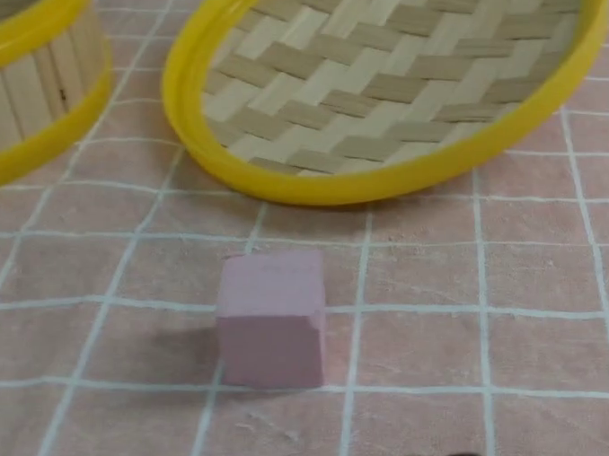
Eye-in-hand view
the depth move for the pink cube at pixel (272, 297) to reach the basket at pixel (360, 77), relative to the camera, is farther
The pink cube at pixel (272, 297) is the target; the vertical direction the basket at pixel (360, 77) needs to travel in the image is down.
